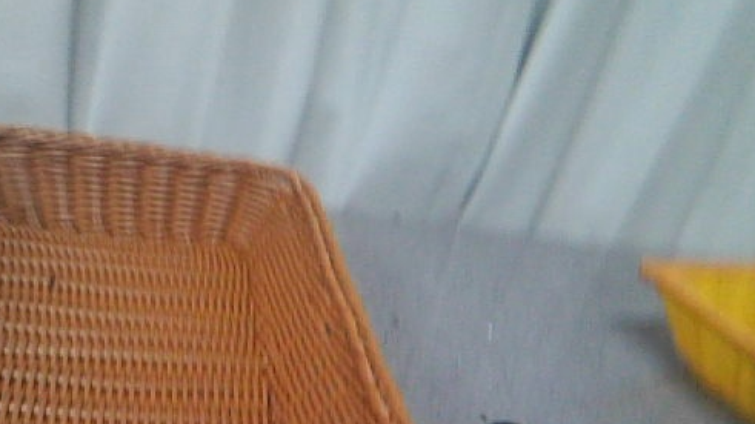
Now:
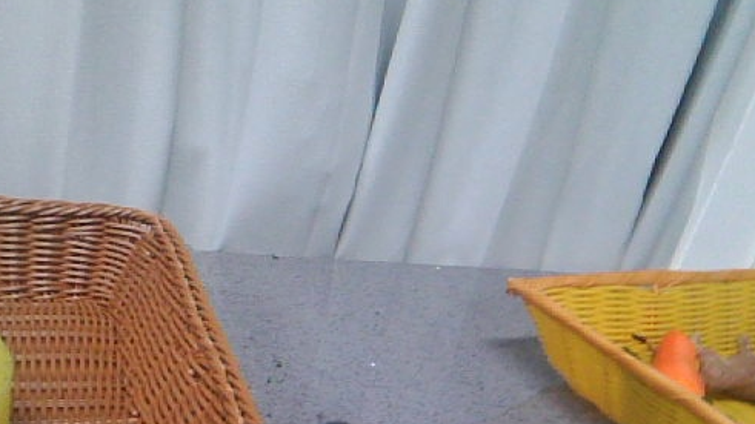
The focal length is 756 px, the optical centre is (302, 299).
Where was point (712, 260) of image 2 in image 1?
out of view
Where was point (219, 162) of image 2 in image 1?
[352, 118]
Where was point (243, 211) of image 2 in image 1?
[372, 168]
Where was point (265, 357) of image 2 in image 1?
[383, 313]
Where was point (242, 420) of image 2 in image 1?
[372, 375]
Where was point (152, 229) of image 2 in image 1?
[291, 186]
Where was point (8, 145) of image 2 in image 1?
[158, 92]
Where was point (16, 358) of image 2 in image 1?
[159, 295]
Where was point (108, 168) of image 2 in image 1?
[247, 119]
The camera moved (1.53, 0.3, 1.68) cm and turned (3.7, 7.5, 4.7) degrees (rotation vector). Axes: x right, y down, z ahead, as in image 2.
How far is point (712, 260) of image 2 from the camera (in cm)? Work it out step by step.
In image 1: out of view, so can't triangulate
Depth ~ 76.9 cm
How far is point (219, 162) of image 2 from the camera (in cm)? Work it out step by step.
In image 1: (352, 118)
Lens distortion: small
Corrected for the turn = (352, 118) rotated by (-3.7, -7.5, -4.7) degrees = (240, 169)
Parallax in x = 240 - 219 = 21 px
Pixels from centre = 240 - 302 = -62 px
Depth = (focal length * move right - pixels from centre * move ahead) / parallax = (756 * 1.53 - (-62) * 1.68) / 21 = (1156.68 - (-104.16)) / 21 = 1260.84 / 21 = 60.0 cm
